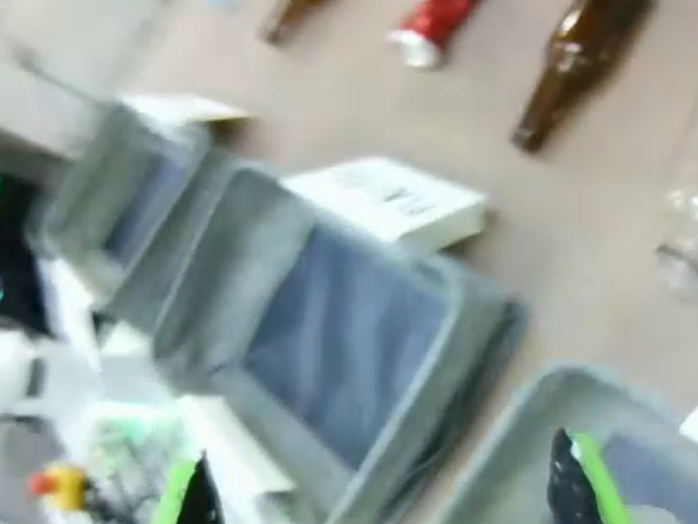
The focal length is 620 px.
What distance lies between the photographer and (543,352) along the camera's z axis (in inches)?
17.44

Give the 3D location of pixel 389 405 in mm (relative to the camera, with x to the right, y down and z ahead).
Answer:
(33, 117, 498)

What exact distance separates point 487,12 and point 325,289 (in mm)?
316

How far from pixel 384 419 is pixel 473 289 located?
15.5 cm

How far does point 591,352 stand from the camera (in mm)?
421

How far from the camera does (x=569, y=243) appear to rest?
0.46m

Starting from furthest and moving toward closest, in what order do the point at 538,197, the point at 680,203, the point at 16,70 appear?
1. the point at 16,70
2. the point at 538,197
3. the point at 680,203

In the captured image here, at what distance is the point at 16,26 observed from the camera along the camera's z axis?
5.868ft

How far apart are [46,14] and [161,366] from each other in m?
1.81

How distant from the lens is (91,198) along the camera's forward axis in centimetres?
81.4

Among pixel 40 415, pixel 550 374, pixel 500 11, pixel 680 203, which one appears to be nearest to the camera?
pixel 550 374

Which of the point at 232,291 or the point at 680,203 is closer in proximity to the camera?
the point at 680,203

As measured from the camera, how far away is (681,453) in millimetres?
349

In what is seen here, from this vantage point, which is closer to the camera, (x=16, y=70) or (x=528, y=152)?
(x=528, y=152)

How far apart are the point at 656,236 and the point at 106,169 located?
69.9cm

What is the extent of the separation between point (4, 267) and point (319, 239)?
1706 millimetres

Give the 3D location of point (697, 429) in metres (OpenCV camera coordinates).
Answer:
(0.179, 0.083, 0.276)

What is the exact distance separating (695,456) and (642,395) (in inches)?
3.58

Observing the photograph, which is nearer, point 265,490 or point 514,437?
point 514,437

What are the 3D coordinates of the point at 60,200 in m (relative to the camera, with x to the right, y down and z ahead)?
(-0.395, -0.090, 0.790)

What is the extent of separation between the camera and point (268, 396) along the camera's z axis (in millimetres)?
575

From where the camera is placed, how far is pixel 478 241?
0.51 meters

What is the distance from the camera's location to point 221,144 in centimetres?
74.8
